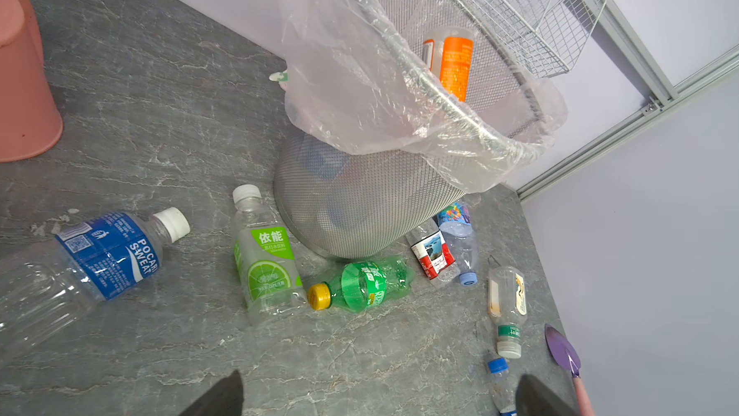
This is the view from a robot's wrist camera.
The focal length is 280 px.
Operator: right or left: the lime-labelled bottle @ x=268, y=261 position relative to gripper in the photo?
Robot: left
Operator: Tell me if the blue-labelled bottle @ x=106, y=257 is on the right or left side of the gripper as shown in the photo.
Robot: left
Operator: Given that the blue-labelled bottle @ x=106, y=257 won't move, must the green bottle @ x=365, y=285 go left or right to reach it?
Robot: left
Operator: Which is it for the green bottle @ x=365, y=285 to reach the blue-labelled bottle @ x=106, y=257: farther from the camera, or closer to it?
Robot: closer
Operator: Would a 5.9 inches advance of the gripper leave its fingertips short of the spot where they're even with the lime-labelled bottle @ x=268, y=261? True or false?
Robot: True
